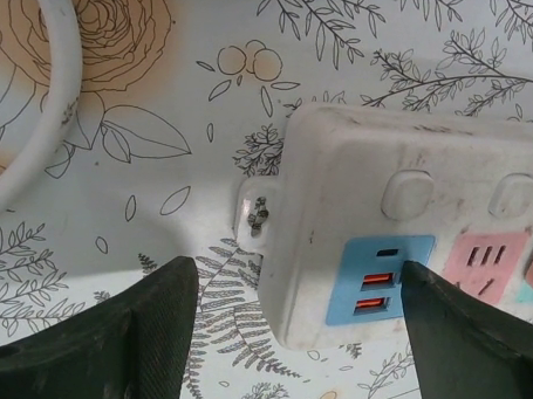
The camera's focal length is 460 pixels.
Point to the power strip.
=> [391, 163]
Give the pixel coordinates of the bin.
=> No bin in this image.
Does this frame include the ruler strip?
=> Nope.
